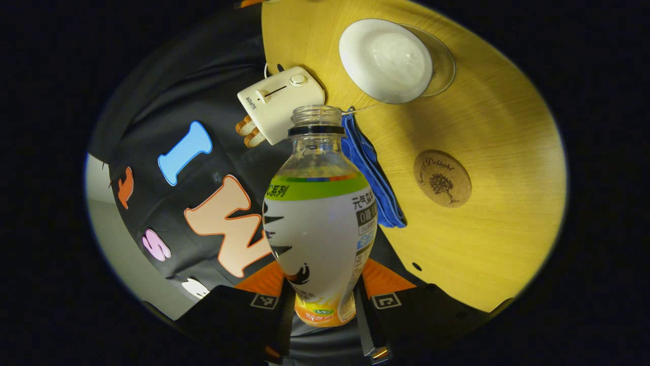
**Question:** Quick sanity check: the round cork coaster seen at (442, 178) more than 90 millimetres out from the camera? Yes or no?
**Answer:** Yes.

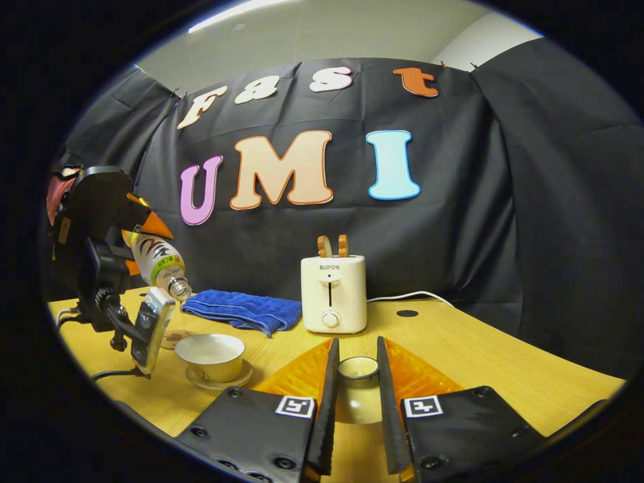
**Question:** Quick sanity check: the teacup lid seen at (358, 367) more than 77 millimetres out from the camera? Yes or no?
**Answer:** Yes.

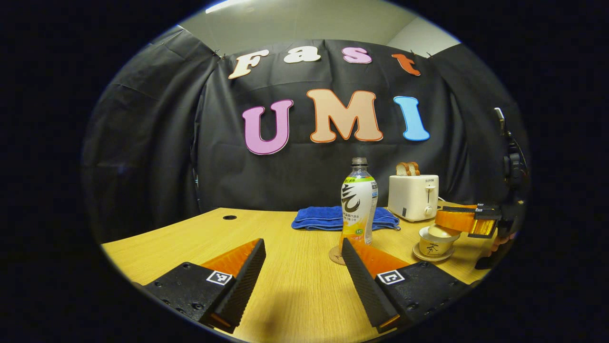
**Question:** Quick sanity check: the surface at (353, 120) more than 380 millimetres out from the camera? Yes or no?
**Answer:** Yes.

